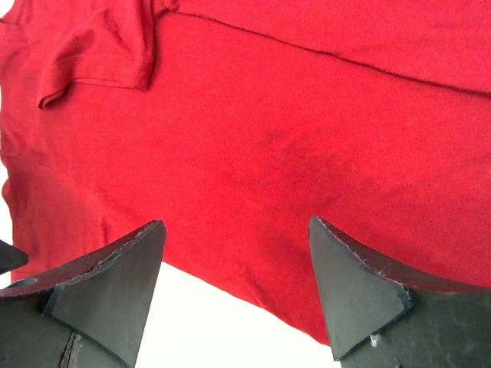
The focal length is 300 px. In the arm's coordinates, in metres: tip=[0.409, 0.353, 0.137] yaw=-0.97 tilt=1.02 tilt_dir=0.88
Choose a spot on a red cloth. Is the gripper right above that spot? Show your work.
Red cloth: pixel (341, 111)
Where the gripper would land: (290, 220)
Offset right in the picture ~ 0.043 m
Offset up in the picture ~ 0.080 m
Picture right, in the arm's axes = (cos(yaw), sin(yaw)) = (cos(-0.97), sin(-0.97)) = (0.565, -0.825)
Picture up, in the arm's axes = (-sin(yaw), cos(yaw)) = (0.825, 0.565)
Move = offset right * picture right + offset up * picture up = 0.043 * (0.565, -0.825) + 0.080 * (0.825, 0.565) = (0.090, 0.010) m
Target = tip + move = (0.409, 0.353) + (0.090, 0.010) = (0.499, 0.363) m
Length of the move = sqrt(0.090**2 + 0.010**2) = 0.091 m
Lined up (within 0.02 m)? 0.091 >= 0.02, so no
